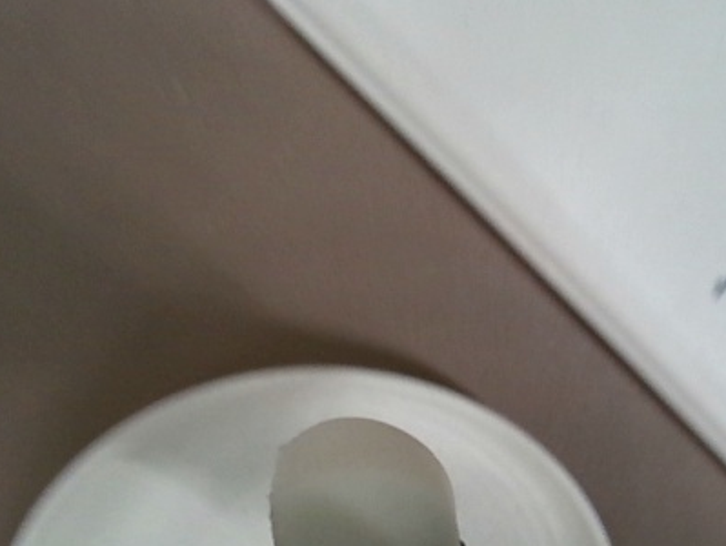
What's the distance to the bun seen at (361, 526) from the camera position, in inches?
Approx. 5 in
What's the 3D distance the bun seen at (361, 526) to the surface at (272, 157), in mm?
Approx. 120 mm
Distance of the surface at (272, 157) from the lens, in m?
Approx. 0.21 m
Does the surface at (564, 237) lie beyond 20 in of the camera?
No
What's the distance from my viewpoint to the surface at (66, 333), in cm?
Approx. 22 cm
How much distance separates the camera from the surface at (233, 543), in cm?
Approx. 23 cm
